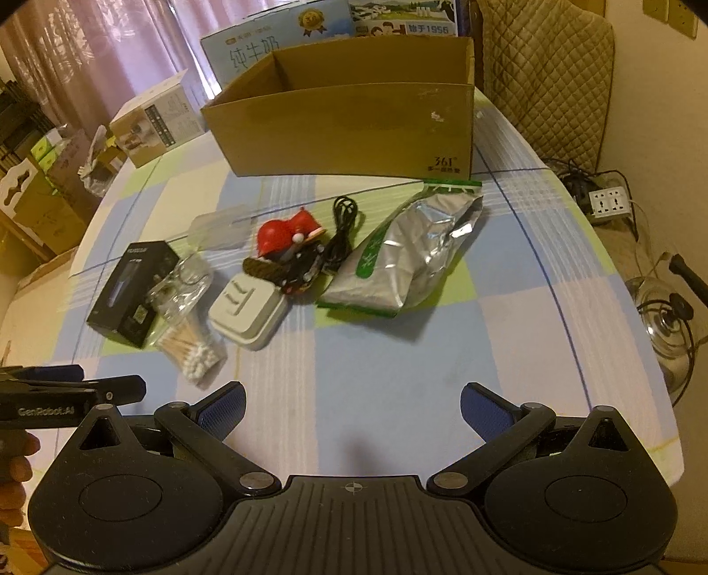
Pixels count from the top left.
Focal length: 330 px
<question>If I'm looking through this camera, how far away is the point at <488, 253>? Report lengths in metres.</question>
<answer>0.305</answer>
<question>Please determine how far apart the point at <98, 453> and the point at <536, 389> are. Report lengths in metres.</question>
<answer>0.272</answer>
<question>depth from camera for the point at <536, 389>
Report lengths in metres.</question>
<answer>0.230</answer>
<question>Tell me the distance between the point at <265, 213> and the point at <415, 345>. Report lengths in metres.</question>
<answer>0.256</answer>
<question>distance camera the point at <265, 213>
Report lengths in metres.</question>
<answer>0.399</answer>
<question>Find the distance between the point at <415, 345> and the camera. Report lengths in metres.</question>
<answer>0.272</answer>
